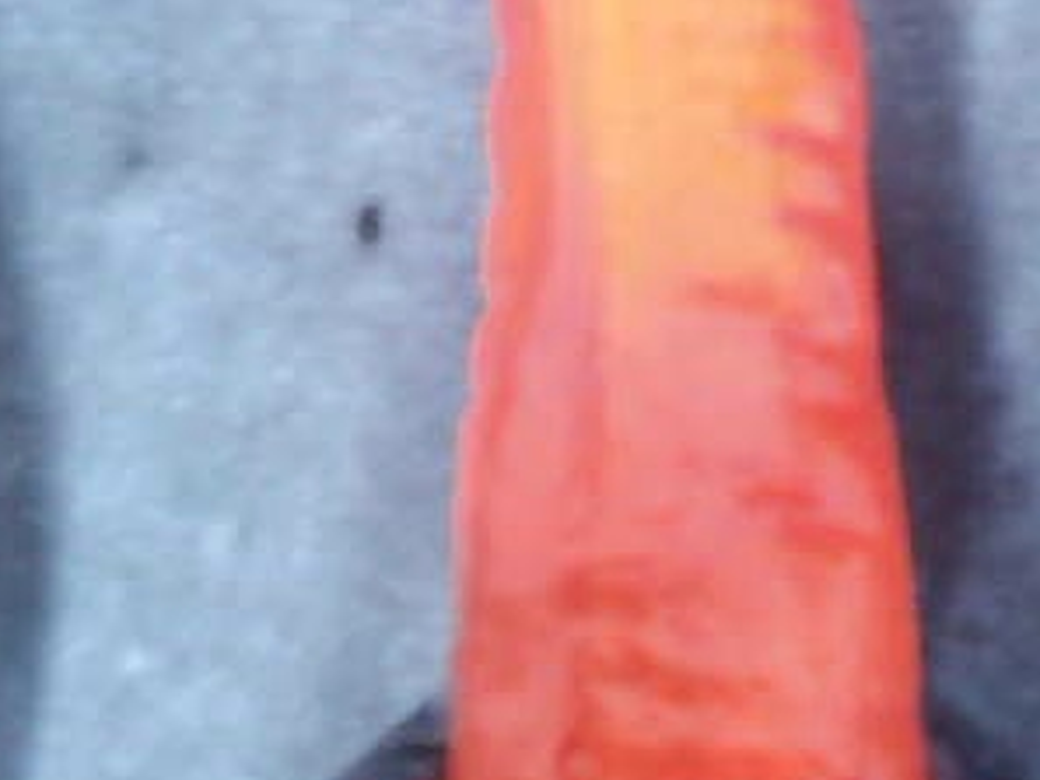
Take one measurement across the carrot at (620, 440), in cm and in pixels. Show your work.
Actual span ≈ 3.1 cm
Endpoints: (460, 440), (894, 440)
Apparent span = 894 - 460 = 434 px
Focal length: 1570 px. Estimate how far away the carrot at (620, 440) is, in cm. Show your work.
Distance from the camera = focal length * actual span / apparent span = 1570 * 3.1 / 434 = 11.2 cm
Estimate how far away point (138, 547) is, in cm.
15.0
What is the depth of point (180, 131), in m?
0.150
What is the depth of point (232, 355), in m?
0.148
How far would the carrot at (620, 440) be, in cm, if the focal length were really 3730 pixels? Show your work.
Distance from the camera = focal length * actual span / apparent span = 3730 * 3.1 / 434 = 26.6 cm
